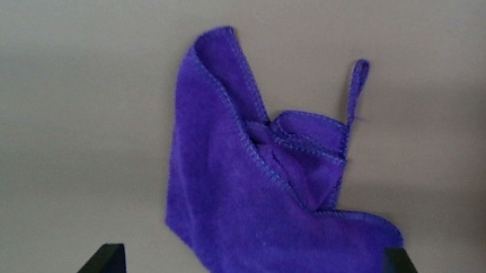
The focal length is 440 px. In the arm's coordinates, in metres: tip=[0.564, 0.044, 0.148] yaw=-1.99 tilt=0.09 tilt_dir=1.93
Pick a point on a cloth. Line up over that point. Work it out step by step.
Cloth: pixel (255, 179)
Where the gripper would land: (282, 148)
Offset right in the picture ≈ -0.018 m
Offset up in the picture ≈ -0.020 m
Picture right, in the arm's axes = (cos(yaw), sin(yaw)) = (cos(-1.99), sin(-1.99)) = (-0.407, -0.913)
Picture up, in the arm's axes = (-sin(yaw), cos(yaw)) = (0.913, -0.407)
Move = offset right × picture right + offset up × picture up = -0.018 × (-0.407, -0.913) + (-0.020) × (0.913, -0.407) = (-0.011, 0.025) m
Target = tip + move = (0.564, 0.044) + (-0.011, 0.025) = (0.553, 0.069) m
Distance to move = √((-0.011)² + 0.025²) = 0.027 m
Lined up before the move (within 0.02 m)? 0.027 ≥ 0.02, so no
